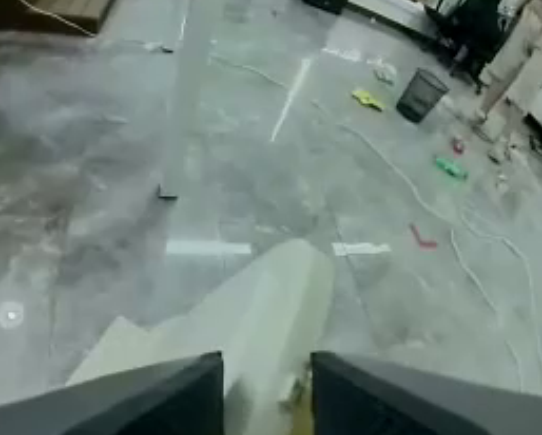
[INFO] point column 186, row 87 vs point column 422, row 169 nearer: Point column 186, row 87.
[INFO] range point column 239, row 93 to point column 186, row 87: 0.79 m.
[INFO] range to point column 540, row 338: 1.11 m.
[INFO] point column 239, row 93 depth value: 1.35 m.
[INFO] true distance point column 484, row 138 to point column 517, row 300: 1.55 m.
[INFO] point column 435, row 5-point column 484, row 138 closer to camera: Point column 484, row 138.
